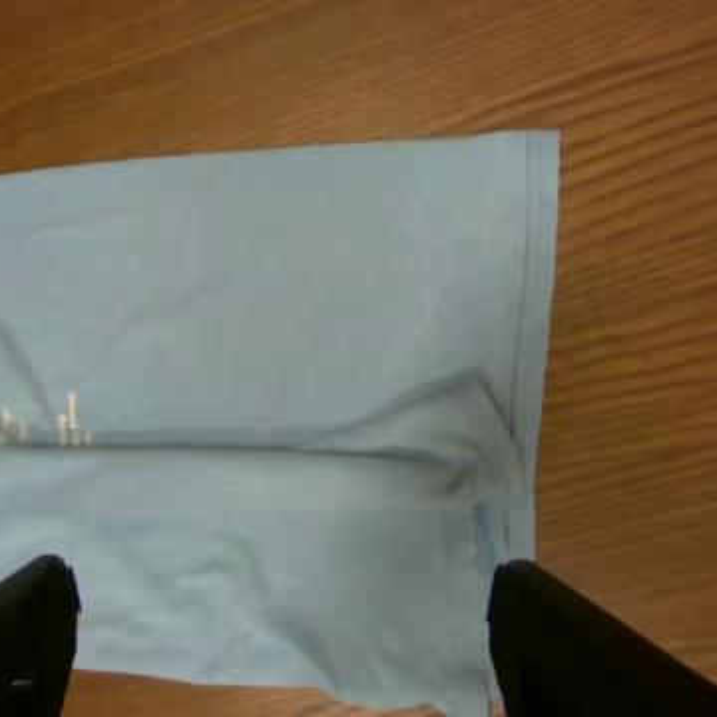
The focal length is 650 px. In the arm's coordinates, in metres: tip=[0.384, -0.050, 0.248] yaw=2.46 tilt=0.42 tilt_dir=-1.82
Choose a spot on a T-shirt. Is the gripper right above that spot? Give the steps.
T-shirt: pixel (170, 369)
Where the gripper would land: (371, 398)
Error right in the picture ≈ -0.115 m
Error up in the picture ≈ 0.013 m
Picture right, in the arm's axes = (cos(yaw), sin(yaw)) = (cos(2.46), sin(2.46)) = (-0.777, 0.630)
Picture up, in the arm's axes = (-sin(yaw), cos(yaw)) = (-0.630, -0.777)
Move = error right · picture right + error up · picture up = -0.115 · (-0.777, 0.630) + 0.013 · (-0.630, -0.777) = (0.081, -0.083) m
Target = tip + move = (0.384, -0.050) + (0.081, -0.083) = (0.465, -0.133) m
Distance to move = √(0.081² + (-0.083)²) = 0.116 m
Lined up (within 0.02 m)? 0.116 ≥ 0.02, so no
